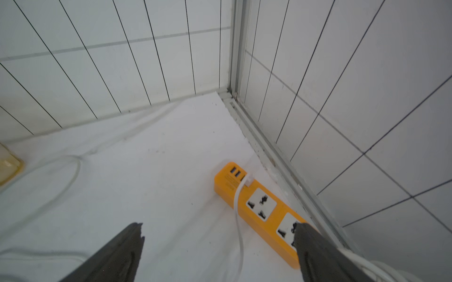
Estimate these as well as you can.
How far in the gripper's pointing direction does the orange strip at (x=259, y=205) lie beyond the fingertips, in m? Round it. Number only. 0.10
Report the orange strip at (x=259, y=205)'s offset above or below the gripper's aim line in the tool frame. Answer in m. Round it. down 0.09
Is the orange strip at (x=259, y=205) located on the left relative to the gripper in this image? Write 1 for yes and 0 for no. 0
